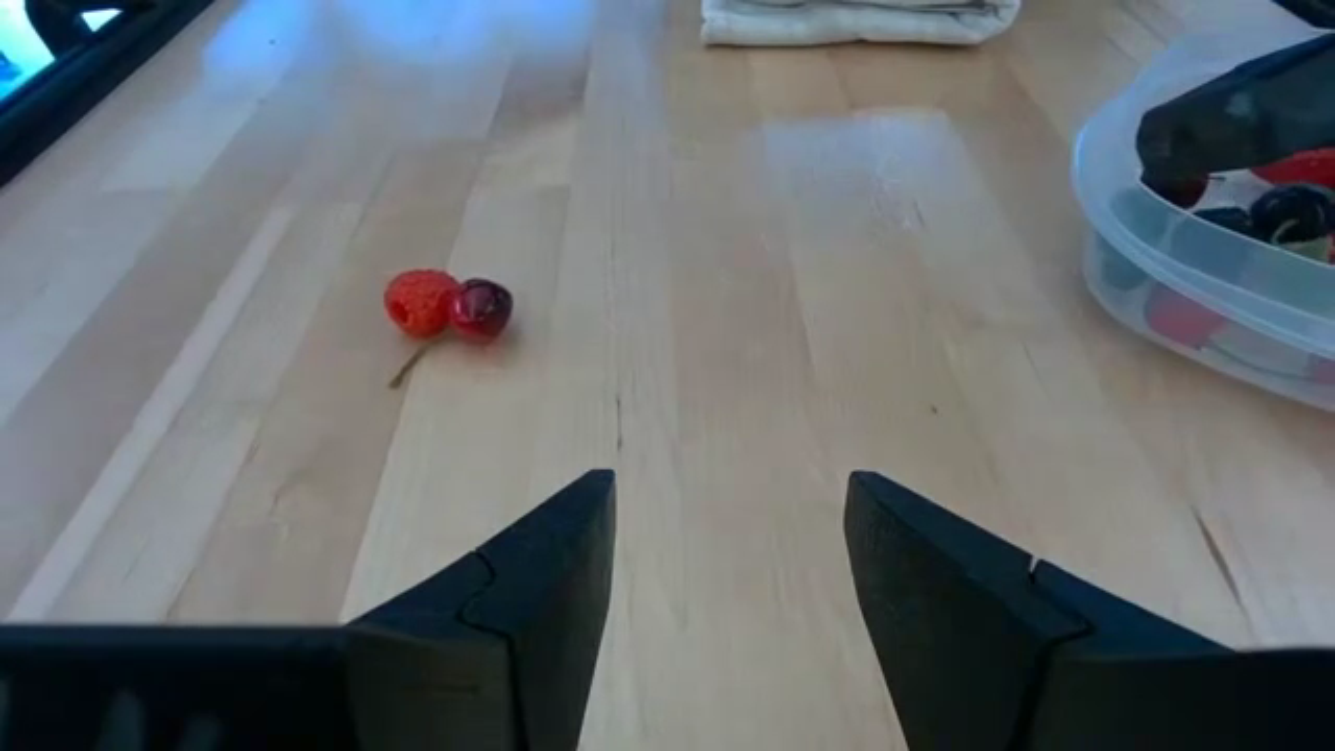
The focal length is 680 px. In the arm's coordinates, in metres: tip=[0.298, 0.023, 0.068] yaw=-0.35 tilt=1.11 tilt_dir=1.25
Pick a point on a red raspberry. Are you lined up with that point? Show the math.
Red raspberry: pixel (424, 288)
Where the gripper would land if lowered vertically: (732, 677)
Offset right in the image ≈ -0.102 m
Offset up in the image ≈ 0.128 m
Image right, in the arm's axes = (cos(yaw), sin(yaw)) = (cos(-0.35), sin(-0.35)) = (0.939, -0.343)
Image up, in the arm's axes = (-sin(yaw), cos(yaw)) = (0.343, 0.939)
Move = offset right × image right + offset up × image up = -0.102 × (0.939, -0.343) + 0.128 × (0.343, 0.939) = (-0.052, 0.155) m
Goal = tip + move = (0.298, 0.023) + (-0.052, 0.155) = (0.246, 0.178) m
Distance to move = √((-0.052)² + 0.155²) = 0.163 m
Lined up (within 0.02 m)? 0.163 ≥ 0.02, so no
